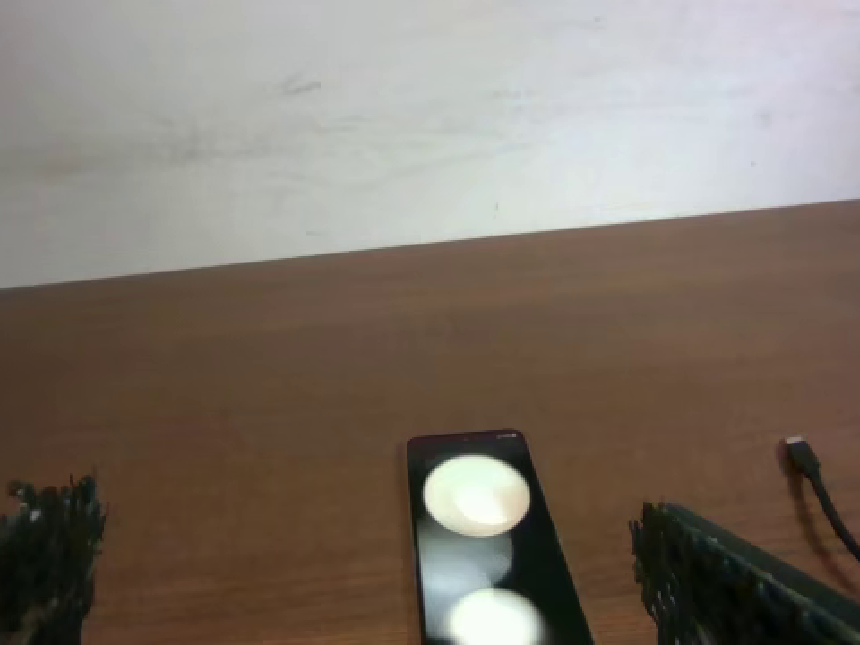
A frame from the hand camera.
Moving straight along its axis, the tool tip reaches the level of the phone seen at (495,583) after 11.7 centimeters.
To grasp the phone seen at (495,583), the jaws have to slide right.
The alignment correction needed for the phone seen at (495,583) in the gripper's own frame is 5.4 centimeters to the right and 15.3 centimeters down.
